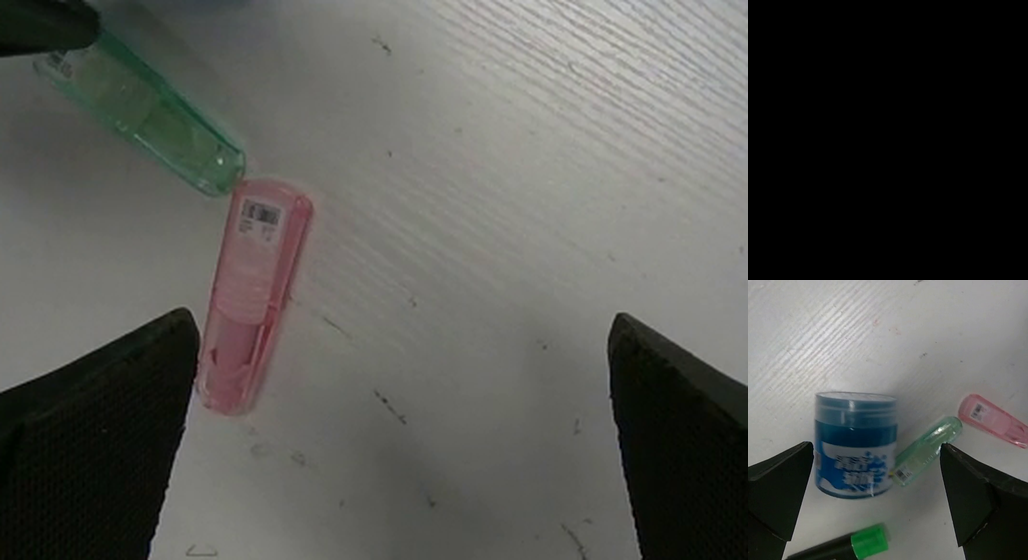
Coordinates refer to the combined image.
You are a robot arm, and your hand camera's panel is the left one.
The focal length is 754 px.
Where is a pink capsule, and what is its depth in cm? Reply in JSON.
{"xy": [258, 296], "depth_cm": 25.8}
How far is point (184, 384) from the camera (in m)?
0.14
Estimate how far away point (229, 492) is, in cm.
27.9
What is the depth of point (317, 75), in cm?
25.9
